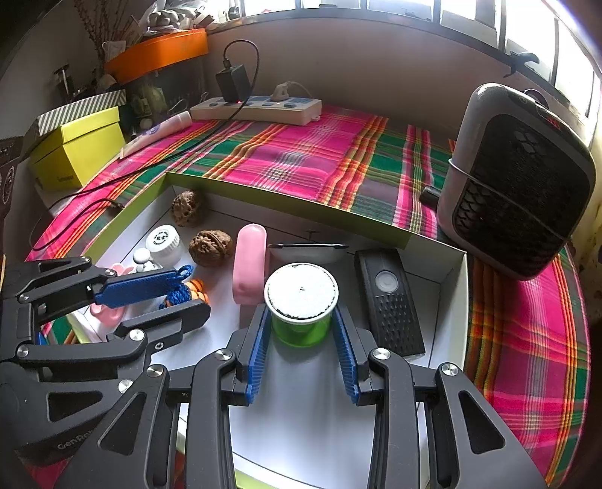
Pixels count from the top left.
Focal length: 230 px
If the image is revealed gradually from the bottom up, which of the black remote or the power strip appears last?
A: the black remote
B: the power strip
B
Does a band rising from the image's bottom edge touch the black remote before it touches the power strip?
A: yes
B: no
A
